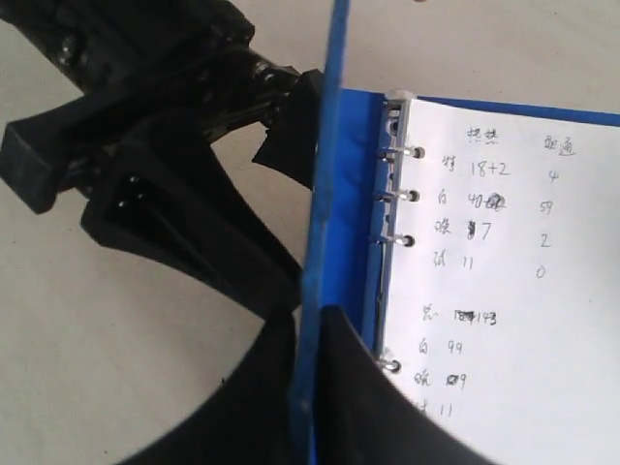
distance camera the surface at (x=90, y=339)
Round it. 26 centimetres or so.
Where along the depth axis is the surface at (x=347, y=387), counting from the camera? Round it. Looks like 8 centimetres.
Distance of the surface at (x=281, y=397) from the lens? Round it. Somewhere near 8 centimetres.
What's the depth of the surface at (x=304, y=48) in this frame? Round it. Looks like 38 centimetres.
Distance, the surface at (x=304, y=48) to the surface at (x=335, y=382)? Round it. About 34 centimetres apart.
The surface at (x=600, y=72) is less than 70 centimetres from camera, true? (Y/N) Y
